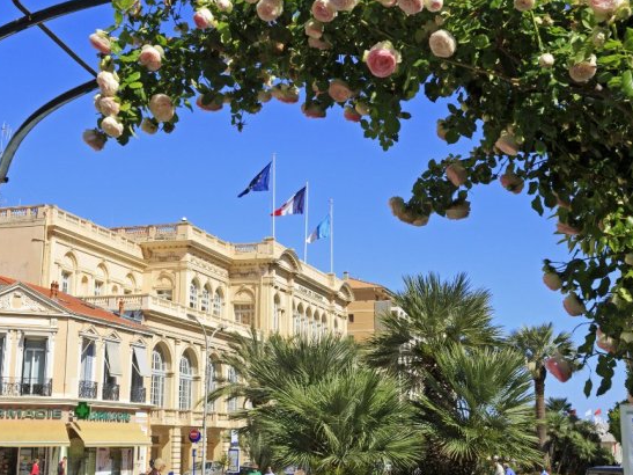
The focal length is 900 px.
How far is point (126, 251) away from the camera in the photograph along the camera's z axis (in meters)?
57.9

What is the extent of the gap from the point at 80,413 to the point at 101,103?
3469 cm

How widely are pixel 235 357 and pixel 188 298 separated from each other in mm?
32738

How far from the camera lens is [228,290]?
66.7 meters

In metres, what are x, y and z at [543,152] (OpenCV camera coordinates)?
(0.78, -0.29, 3.08)

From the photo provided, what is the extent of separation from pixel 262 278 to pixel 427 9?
209ft

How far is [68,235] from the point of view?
2055 inches

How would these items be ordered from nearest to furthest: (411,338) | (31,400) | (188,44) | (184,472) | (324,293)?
(188,44) < (411,338) < (31,400) < (184,472) < (324,293)

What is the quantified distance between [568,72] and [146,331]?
1922 inches

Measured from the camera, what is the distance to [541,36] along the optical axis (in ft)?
9.54

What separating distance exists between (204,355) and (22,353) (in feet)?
53.0

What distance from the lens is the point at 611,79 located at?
264cm

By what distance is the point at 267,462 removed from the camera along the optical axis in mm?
11372

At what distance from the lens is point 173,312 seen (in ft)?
174

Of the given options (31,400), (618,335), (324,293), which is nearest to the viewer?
(618,335)

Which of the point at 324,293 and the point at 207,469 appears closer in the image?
the point at 207,469

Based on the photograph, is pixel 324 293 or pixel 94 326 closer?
pixel 94 326

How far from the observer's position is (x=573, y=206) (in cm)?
314

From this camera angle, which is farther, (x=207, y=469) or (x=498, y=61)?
(x=207, y=469)

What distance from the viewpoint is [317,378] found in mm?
12854

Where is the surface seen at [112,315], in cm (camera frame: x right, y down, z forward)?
(-1103, 422, 4878)

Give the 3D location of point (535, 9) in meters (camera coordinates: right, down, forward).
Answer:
(0.72, -0.75, 2.94)

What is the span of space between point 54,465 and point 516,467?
114ft
